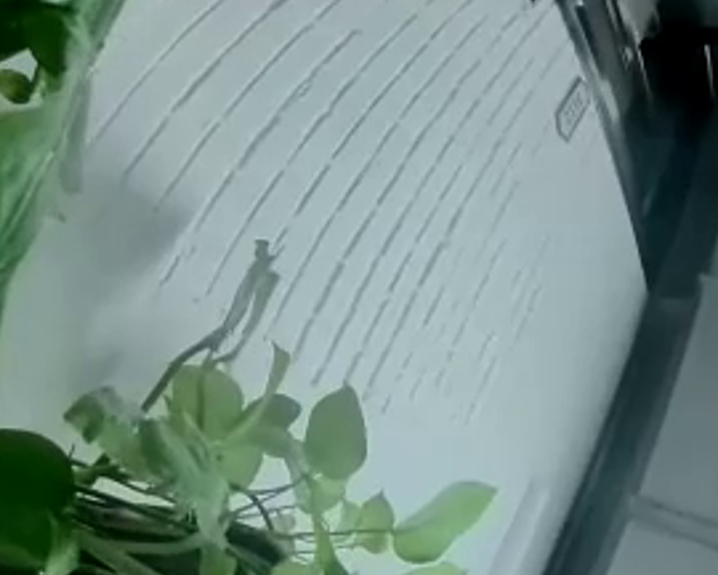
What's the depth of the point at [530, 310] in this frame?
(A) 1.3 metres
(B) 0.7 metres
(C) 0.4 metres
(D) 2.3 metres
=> A
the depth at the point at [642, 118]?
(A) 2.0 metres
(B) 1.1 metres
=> A
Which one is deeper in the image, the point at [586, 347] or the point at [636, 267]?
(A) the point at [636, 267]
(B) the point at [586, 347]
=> A
